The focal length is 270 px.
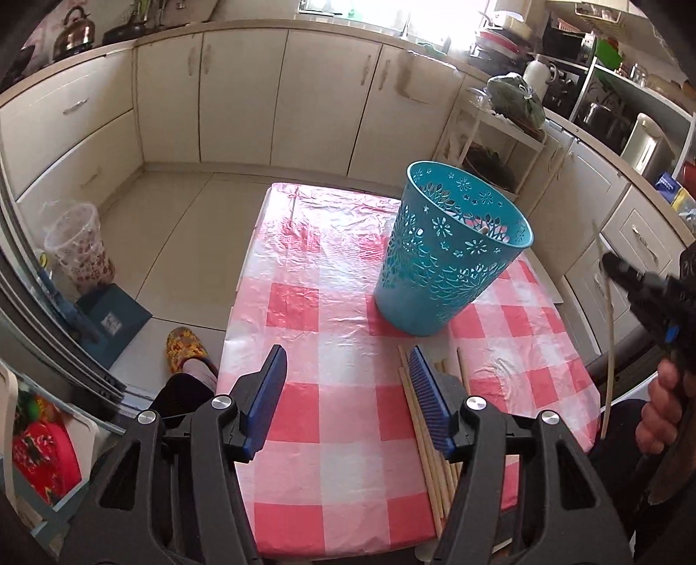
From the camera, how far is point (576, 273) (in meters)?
0.685

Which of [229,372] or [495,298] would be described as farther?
[495,298]

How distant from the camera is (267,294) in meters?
0.283

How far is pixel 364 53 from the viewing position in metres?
0.758

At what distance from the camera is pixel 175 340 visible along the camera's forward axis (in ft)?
1.846

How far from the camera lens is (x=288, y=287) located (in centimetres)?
29.7

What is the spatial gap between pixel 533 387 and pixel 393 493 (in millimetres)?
237

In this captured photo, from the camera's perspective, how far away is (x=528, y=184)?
3.020 ft

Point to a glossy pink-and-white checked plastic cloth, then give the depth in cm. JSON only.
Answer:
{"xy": [331, 278], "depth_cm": 32.3}

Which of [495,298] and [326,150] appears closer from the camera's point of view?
[495,298]

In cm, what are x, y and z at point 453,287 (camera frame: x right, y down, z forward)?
(9.5, 0.5, 22.3)

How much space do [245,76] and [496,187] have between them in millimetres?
1141

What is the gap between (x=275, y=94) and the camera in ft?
2.892

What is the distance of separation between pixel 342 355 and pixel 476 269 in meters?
0.151

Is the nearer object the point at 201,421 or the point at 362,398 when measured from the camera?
the point at 201,421

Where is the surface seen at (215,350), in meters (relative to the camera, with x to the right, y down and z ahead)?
(-0.355, 0.186, 0.649)

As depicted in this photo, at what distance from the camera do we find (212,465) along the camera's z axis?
0.160ft

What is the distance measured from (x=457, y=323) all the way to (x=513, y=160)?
3.727 feet
